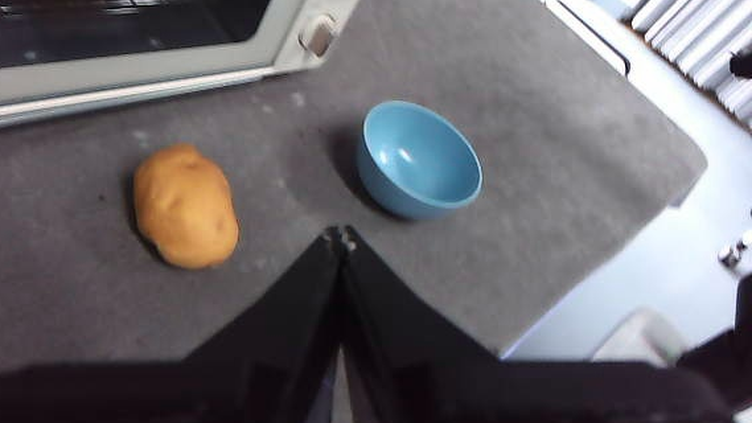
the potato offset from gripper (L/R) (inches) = left 4
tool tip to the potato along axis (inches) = 10
